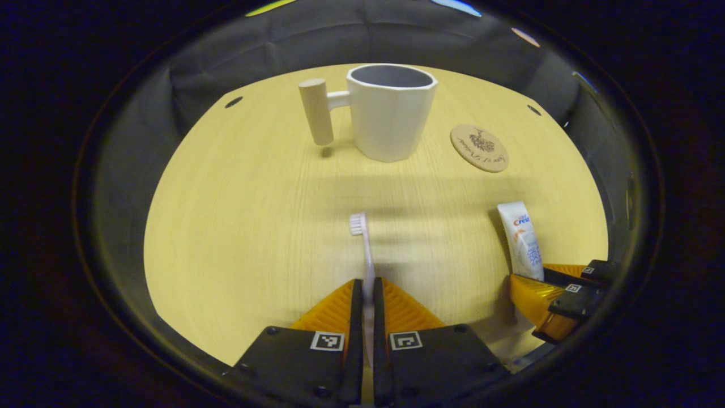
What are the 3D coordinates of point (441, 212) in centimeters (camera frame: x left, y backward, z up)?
(-8.0, -17.4, -0.5)

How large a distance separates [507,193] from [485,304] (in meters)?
0.155

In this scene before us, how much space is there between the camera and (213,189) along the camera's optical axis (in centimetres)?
19.7

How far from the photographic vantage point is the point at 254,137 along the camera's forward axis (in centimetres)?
23.1

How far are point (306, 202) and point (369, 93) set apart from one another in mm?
134

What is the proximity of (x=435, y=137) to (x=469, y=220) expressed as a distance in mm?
132

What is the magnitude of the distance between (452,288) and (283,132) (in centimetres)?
30.8

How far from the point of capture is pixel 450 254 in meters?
0.157

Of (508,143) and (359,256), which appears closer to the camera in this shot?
(359,256)

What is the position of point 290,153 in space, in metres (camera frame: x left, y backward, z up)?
(0.095, -0.212, 0.081)

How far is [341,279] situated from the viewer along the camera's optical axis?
152mm

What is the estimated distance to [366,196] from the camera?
7.26 inches

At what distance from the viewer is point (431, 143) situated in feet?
0.692

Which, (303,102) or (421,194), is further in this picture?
(421,194)

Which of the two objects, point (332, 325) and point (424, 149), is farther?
point (424, 149)

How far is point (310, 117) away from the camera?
145 mm

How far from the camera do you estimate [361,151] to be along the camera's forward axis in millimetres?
204

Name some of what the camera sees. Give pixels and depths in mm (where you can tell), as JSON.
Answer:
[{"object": "tube", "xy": [521, 238]}, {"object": "table", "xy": [238, 226], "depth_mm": 173}, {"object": "coaster", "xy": [479, 147], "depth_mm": 203}, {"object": "toothbrush", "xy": [369, 270], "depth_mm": 152}, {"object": "cup", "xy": [388, 110], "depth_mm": 131}]
